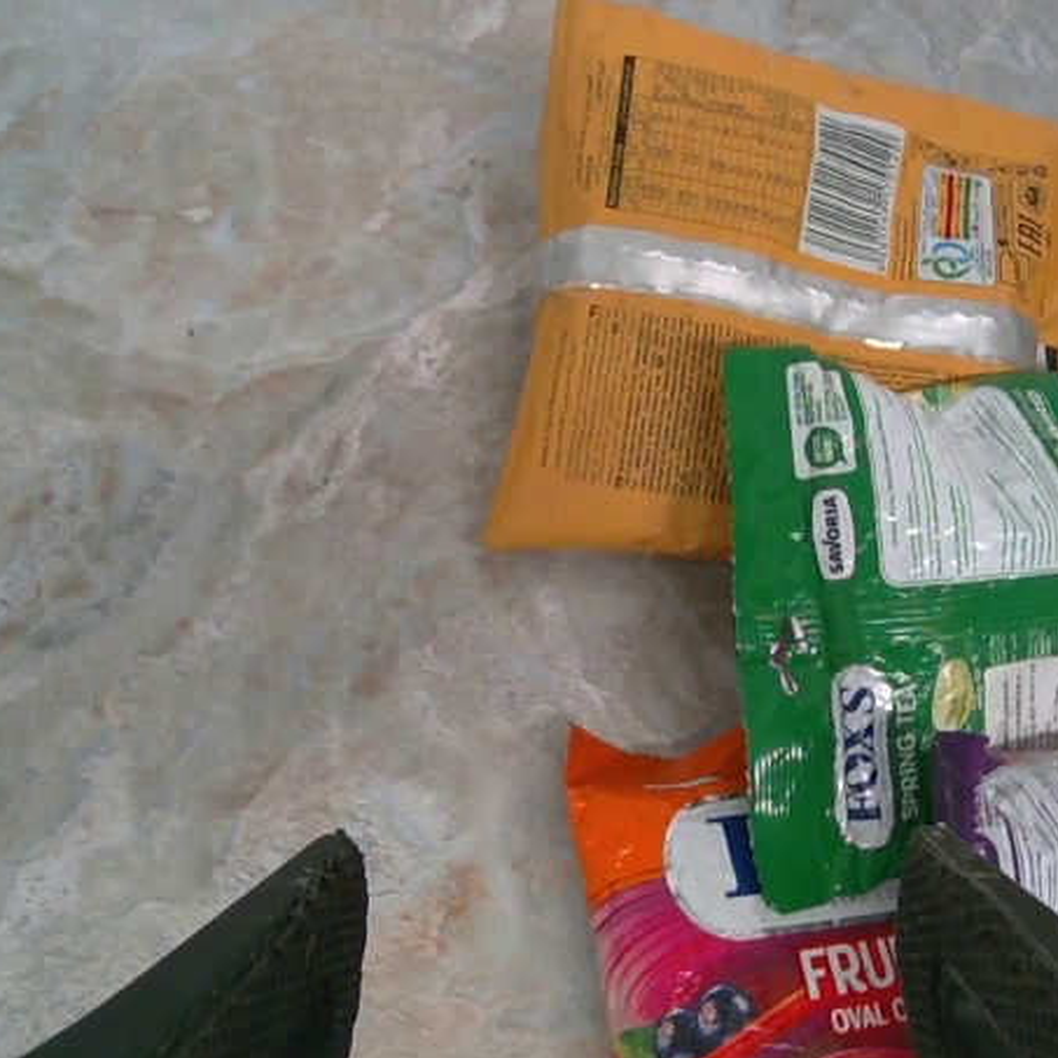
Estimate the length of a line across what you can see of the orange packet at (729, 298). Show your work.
Real size ≈ 14.6 cm
Opposite edges: (550, 274), (1036, 340)
Size in pixels = √((1036 − 550)² + (340 − 274)²) = 490 px
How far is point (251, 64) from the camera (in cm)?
30.8
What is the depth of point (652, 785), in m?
0.227
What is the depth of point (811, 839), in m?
0.218
